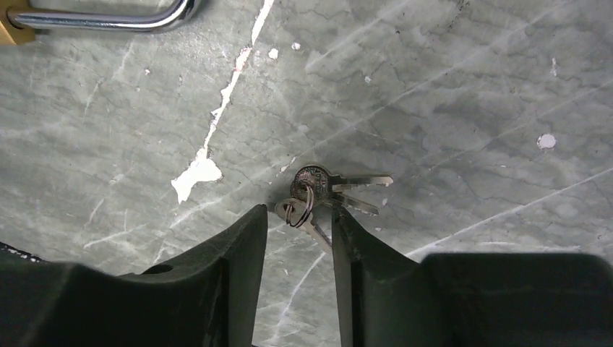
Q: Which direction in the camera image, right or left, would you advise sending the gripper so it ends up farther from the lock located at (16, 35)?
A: Right.
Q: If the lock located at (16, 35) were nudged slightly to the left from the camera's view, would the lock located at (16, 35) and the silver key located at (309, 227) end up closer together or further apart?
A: Further apart.
